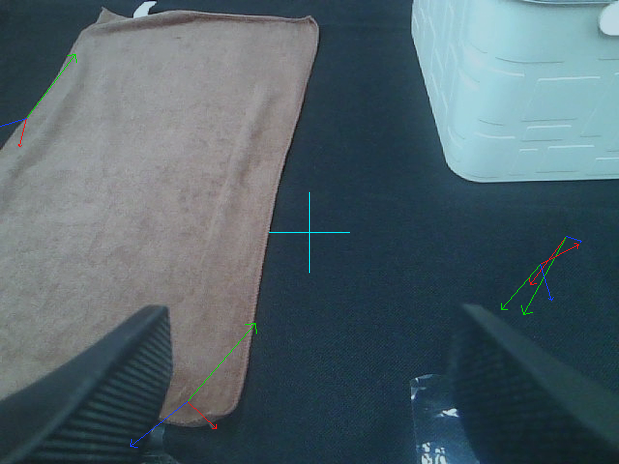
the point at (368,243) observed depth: 428 mm.
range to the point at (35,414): 72 mm.
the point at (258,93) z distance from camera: 562 mm.
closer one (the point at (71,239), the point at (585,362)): The point at (585,362).
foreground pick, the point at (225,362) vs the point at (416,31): The point at (225,362).
